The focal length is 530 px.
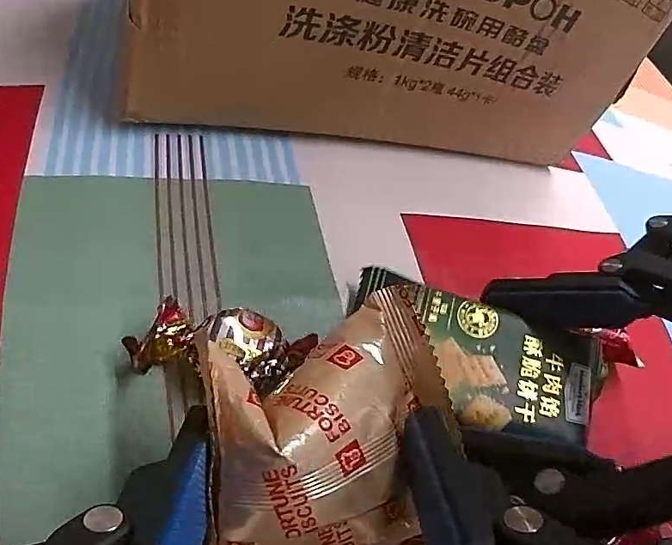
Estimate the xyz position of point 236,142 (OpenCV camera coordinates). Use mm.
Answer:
(-40, -53, 208)

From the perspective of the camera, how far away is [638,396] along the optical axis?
0.21 meters

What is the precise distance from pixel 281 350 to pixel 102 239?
0.236 ft

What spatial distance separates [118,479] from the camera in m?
0.12

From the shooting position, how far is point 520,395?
14.9 centimetres

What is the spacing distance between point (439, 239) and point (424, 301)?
0.06 metres

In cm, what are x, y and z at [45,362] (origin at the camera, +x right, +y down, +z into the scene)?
(-8.2, 2.5, 13.2)

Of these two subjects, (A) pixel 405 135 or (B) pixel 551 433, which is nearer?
(B) pixel 551 433

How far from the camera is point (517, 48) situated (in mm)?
198

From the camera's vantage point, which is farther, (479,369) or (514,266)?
(514,266)

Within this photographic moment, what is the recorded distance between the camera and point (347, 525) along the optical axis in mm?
103

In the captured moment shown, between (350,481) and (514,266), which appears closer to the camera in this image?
(350,481)

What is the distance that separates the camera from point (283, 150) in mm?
214

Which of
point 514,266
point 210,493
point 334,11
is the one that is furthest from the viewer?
point 514,266

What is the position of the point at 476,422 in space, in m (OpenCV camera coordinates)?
(0.040, 0.043, 0.143)

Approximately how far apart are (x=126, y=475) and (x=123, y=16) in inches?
8.97

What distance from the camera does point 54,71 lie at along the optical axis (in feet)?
0.65

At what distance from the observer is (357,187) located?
0.22m

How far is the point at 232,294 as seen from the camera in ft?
0.55

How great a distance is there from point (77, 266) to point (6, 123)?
0.08 metres

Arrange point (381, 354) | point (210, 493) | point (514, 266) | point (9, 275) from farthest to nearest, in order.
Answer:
point (514, 266)
point (9, 275)
point (381, 354)
point (210, 493)

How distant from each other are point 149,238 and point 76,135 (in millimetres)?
59

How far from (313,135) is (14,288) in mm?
139
